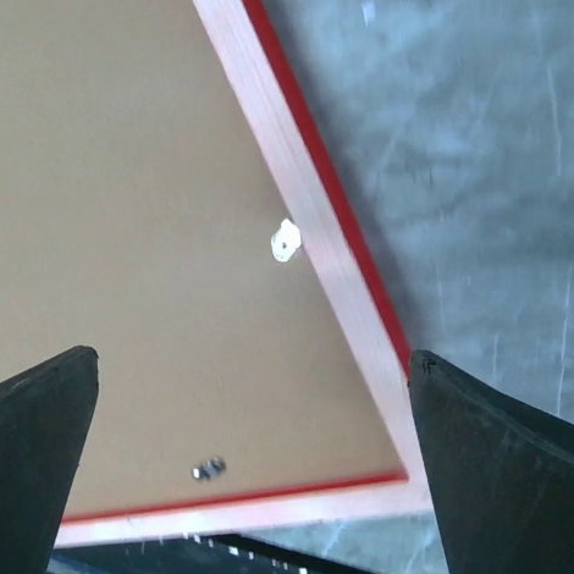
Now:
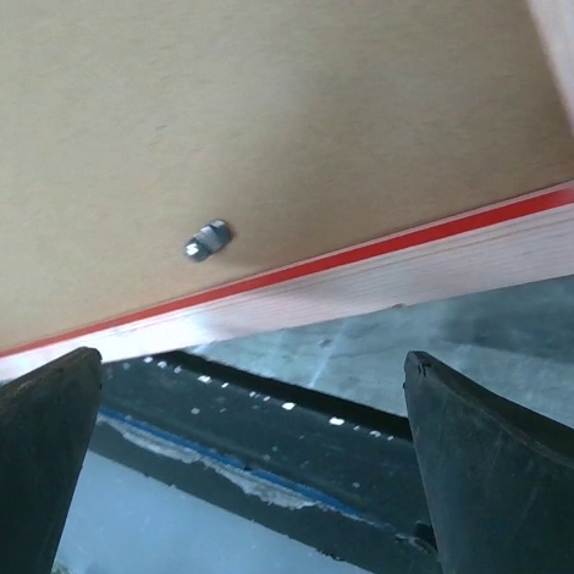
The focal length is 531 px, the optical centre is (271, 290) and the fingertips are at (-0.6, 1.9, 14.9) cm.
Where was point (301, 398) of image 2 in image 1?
[314, 566]
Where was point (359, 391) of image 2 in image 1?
[361, 558]
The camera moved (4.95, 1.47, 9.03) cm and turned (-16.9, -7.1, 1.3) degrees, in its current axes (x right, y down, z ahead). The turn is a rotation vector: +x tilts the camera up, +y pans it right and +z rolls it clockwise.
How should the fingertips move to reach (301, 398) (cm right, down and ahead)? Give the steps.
Same point in image 1: (314, 566)
Lens distortion: small
Corrected for the turn = (314, 566) rotated by (16.9, 7.1, -1.3) degrees = (378, 390)
Disparity in x = 378 - 301 = 77 px
Pixels from centre = 378 - 271 = 107 px
Depth = (focal length * move right - pixels from centre * move ahead) / disparity = (531 * 4.95 - 107 * 9.03) / 77 = (2628.45 - 966.21) / 77 = 1662.24 / 77 = 21.6 cm
Right of the camera = (x - centre x) * depth / focal length = (301 - 271) * 21.6 / 531 = 1.2 cm
Down from the camera = (y - centre y) * depth / focal length = (398 - 290) * 21.6 / 531 = 4.4 cm
Offset = (right, down, depth) - fingertips = (1.2, 4.4, 21.6) - (-0.6, 1.9, 14.9) = (1.8, 2.5, 6.7) cm
Is that point where the fingertips would close? no
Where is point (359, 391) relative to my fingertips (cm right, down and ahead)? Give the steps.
Same point in image 1: (361, 558)
Lens distortion: small
Corrected for the turn = (361, 558) rotated by (16.9, 7.1, -1.3) degrees = (423, 384)
Disparity in x = 423 - 359 = 64 px
Pixels from centre = 423 - 271 = 152 px
Depth = (focal length * move right - pixels from centre * move ahead) / disparity = (531 * 4.95 - 152 * 9.03) / 64 = (2628.45 - 1372.56) / 64 = 1255.89 / 64 = 19.6 cm
Right of the camera = (x - centre x) * depth / focal length = (359 - 271) * 19.6 / 531 = 3.2 cm
Down from the camera = (y - centre y) * depth / focal length = (391 - 290) * 19.6 / 531 = 3.7 cm
Offset = (right, down, depth) - fingertips = (3.2, 3.7, 19.6) - (-0.6, 1.9, 14.9) = (3.8, 1.8, 4.7) cm
Is that point where the fingertips would close? no
